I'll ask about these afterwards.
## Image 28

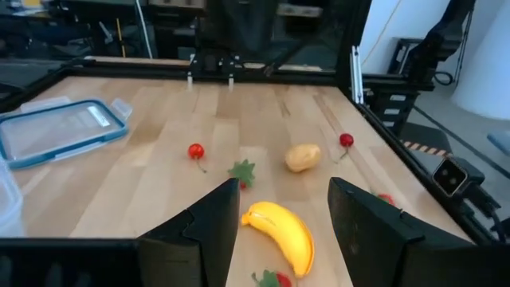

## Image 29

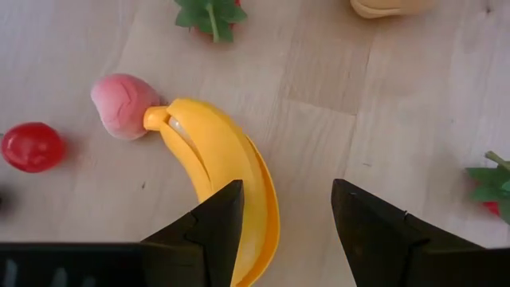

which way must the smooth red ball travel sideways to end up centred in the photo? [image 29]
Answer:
right
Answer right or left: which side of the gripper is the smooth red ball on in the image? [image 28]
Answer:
right
